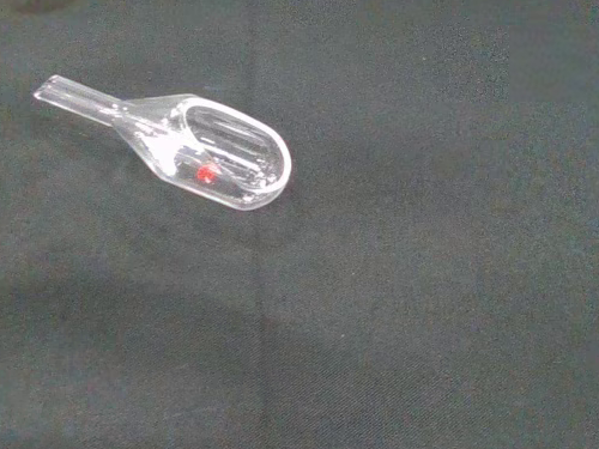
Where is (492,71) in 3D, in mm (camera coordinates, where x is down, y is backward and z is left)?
(-75, -363, -94)

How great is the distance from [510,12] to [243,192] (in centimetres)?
19.6

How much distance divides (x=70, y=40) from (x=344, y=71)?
12.4 cm

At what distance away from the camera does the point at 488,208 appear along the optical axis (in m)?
0.310

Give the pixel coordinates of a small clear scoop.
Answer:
(189, 152)

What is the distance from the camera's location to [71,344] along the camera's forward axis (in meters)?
0.242

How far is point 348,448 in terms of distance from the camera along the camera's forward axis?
23.9 centimetres

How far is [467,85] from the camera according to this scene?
0.353 metres

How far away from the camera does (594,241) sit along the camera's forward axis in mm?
310

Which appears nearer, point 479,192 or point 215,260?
point 215,260

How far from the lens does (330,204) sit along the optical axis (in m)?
0.296

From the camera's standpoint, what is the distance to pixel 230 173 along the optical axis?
289mm

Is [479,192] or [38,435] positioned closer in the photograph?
[38,435]

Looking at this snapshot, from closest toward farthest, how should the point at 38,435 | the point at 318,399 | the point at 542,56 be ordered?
the point at 38,435
the point at 318,399
the point at 542,56

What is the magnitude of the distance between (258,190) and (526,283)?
0.112 m

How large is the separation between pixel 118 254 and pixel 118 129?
0.188 feet

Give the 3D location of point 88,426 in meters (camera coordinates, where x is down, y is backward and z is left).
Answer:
(0.063, -0.228, 0.066)

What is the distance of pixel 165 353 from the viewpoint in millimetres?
246
